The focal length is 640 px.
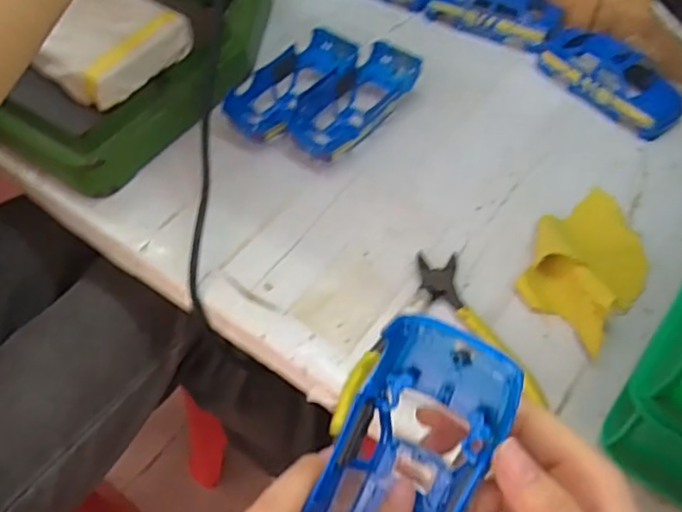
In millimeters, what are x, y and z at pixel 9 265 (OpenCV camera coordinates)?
(-321, 10, 621)

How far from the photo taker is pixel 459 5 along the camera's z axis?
61.2 cm

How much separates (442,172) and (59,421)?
36.7 cm

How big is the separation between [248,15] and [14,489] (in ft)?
1.47

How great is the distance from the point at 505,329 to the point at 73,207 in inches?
13.63

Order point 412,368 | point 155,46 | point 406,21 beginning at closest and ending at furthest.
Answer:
point 412,368, point 155,46, point 406,21

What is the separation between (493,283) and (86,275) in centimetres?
37.2

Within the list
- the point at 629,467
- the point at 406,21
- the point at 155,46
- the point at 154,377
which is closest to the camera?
the point at 629,467

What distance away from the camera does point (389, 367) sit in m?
0.25

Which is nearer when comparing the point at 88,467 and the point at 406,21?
the point at 88,467

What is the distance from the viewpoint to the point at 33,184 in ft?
1.76

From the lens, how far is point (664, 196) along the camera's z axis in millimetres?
487

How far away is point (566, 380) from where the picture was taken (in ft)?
1.35

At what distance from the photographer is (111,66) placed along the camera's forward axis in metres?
0.49

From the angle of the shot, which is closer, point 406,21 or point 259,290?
point 259,290

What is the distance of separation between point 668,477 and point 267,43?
0.50m

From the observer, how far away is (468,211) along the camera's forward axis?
0.49 metres

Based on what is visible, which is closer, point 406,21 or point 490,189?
point 490,189

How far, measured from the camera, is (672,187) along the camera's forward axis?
489 mm

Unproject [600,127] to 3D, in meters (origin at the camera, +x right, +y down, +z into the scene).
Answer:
(0.217, -0.108, 0.536)

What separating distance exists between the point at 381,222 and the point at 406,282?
0.188ft

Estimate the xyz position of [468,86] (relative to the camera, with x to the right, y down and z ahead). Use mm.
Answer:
(113, -151, 572)

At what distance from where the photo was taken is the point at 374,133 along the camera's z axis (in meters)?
0.54
